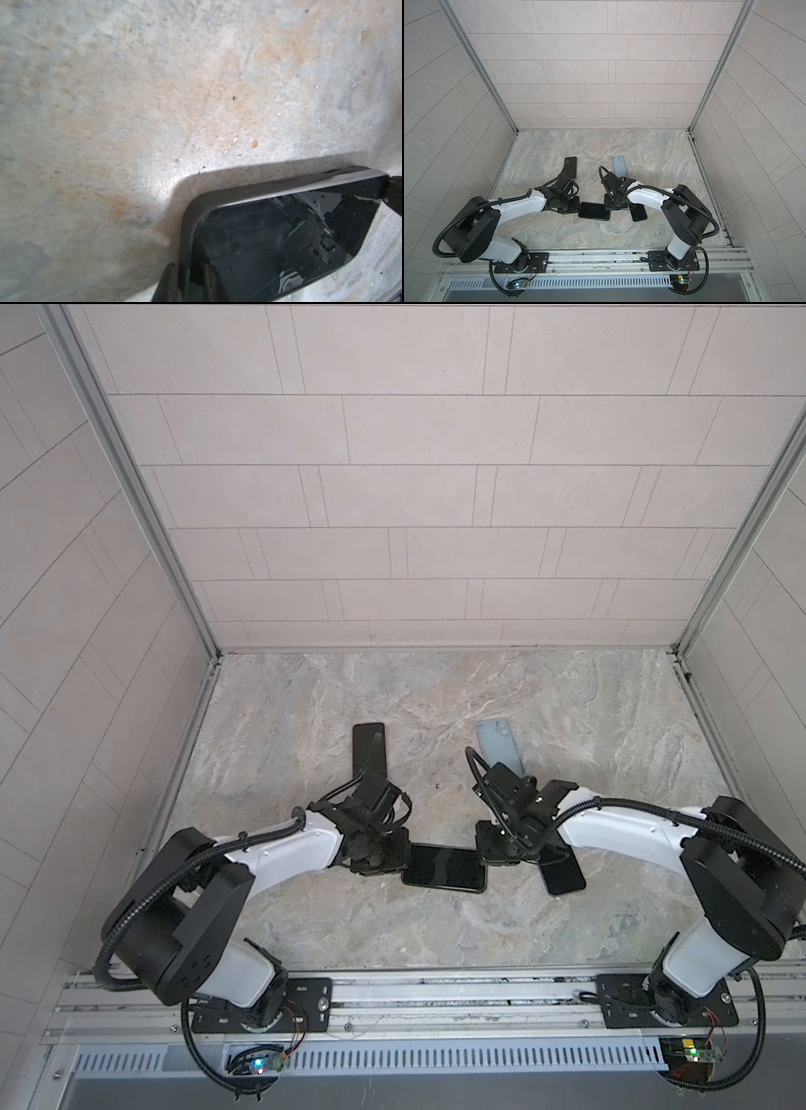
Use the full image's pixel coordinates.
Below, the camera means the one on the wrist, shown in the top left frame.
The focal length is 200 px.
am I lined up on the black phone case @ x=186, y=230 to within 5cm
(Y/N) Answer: Y
